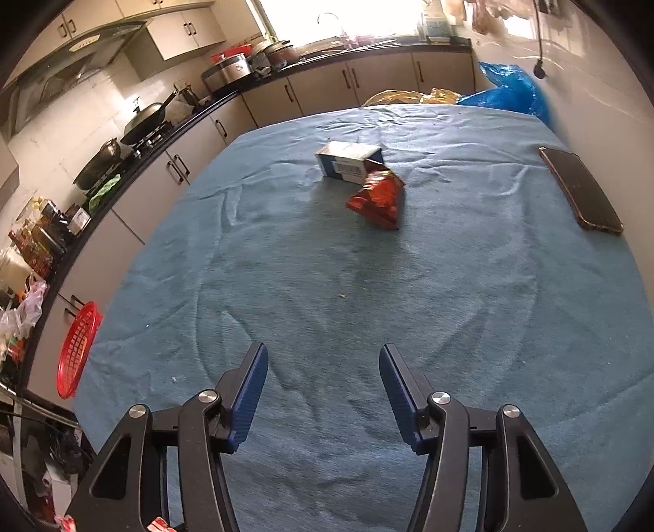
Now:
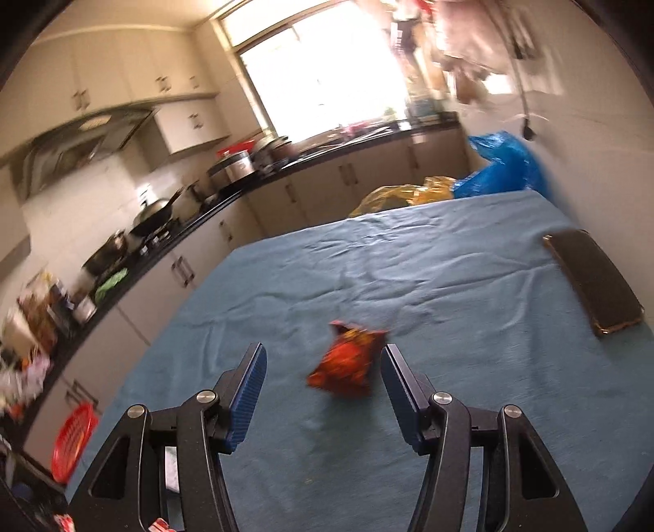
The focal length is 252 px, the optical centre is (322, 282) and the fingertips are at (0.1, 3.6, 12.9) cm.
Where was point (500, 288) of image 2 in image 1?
[498, 169]
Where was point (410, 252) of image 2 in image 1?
[419, 134]
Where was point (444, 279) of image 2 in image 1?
[450, 155]
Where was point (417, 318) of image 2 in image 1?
[427, 176]
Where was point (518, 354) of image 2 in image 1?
[513, 213]
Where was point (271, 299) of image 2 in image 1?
[287, 164]
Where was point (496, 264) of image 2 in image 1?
[494, 153]
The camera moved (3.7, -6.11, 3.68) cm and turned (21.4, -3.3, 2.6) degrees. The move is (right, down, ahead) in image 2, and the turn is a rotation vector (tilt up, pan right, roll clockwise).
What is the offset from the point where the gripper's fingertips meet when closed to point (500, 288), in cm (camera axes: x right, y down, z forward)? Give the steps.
In image 1: (498, 169)
Lens distortion: too large to triangulate
Depth: about 20.9 cm
Right of the camera: about 18.2 cm
Down from the camera: about 0.6 cm
Offset = (right, down, depth) - fingertips = (18.2, 0.6, 20.9) - (0.1, 3.6, 12.9) = (18.1, -3.0, 8.0) cm
Between the fingers? no
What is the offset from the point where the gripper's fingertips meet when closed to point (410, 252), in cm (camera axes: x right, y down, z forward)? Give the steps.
In image 1: (419, 134)
Lens distortion: too large to triangulate
Depth: about 32.3 cm
Right of the camera: about 11.9 cm
Down from the camera: about -4.1 cm
Offset = (right, down, depth) - fingertips = (11.9, -4.1, 32.3) - (0.1, 3.6, 12.9) = (11.8, -7.7, 19.4) cm
Between the fingers? no
